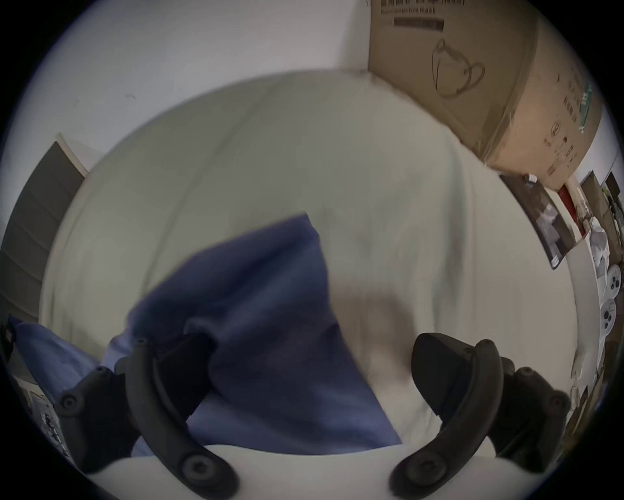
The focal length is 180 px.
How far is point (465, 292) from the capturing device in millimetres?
100

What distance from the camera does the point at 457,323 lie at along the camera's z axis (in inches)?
3.60

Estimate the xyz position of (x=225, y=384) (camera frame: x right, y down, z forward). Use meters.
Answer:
(-0.039, 0.060, 0.062)

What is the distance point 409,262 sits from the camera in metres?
0.113

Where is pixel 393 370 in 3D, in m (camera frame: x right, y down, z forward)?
(0.046, 0.068, 0.084)

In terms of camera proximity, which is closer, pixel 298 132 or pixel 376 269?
pixel 376 269

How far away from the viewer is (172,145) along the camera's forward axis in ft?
0.727

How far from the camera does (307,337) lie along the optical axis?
78 millimetres

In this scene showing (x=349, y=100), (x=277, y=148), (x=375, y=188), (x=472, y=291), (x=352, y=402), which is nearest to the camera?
(x=352, y=402)

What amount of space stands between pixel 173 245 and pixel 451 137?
38.6cm

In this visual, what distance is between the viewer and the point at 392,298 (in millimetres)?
103

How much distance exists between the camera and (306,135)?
186 mm

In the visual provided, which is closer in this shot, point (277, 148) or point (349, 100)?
point (277, 148)

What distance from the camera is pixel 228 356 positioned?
0.070m

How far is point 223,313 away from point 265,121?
0.817 ft

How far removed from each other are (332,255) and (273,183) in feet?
0.272

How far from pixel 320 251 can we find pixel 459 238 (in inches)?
4.56

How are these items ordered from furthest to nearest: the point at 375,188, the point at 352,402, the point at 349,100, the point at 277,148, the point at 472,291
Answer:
the point at 349,100
the point at 277,148
the point at 375,188
the point at 472,291
the point at 352,402

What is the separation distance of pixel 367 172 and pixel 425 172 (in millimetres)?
66

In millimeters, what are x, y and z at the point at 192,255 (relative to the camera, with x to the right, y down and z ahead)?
(-89, 4, 119)

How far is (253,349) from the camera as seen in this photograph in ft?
0.242

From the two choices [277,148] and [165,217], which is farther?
[277,148]

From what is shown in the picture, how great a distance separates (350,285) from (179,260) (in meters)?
0.129
